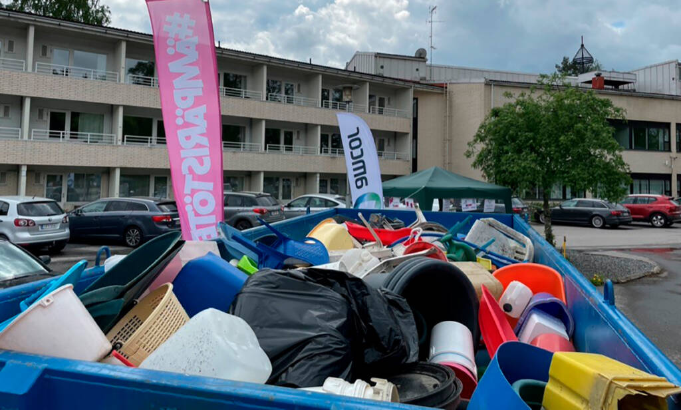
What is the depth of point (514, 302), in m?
3.074
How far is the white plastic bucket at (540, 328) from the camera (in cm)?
274.3
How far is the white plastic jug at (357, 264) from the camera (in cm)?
378.1
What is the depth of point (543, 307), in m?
2.947
